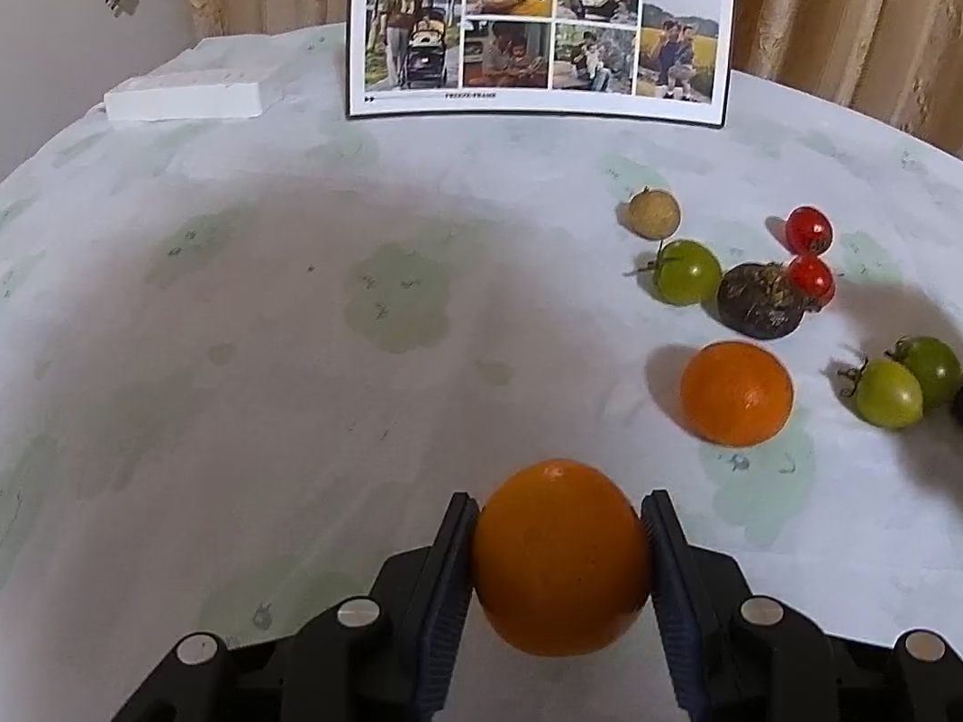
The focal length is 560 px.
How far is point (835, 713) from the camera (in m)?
0.052
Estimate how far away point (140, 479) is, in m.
0.148
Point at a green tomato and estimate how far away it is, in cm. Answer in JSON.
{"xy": [687, 272], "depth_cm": 23.0}
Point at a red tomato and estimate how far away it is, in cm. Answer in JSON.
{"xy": [812, 275], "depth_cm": 24.5}
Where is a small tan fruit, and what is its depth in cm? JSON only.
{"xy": [653, 213], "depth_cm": 26.6}
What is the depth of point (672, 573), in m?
0.089
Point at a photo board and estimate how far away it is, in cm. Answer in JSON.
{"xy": [539, 28], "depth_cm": 34.6}
